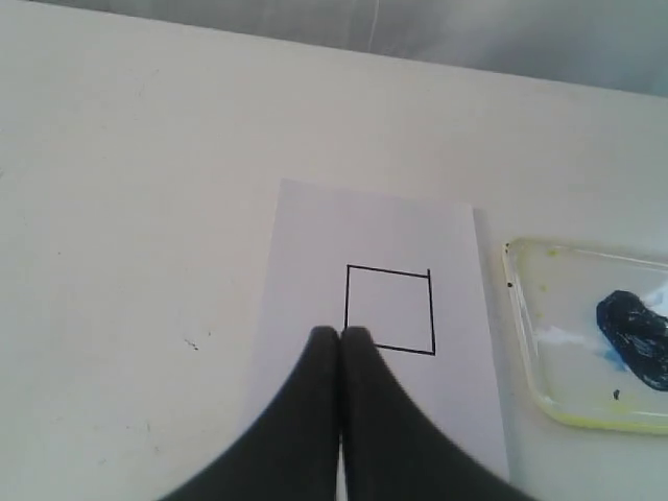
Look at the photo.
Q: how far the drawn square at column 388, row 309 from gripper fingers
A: 14.2 inches.
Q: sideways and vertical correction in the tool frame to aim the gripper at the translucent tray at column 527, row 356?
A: Right: 6.9 inches, down: 7.9 inches.
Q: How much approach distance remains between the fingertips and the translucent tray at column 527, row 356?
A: 11.7 inches.
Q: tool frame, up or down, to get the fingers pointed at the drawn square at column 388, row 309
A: Down.
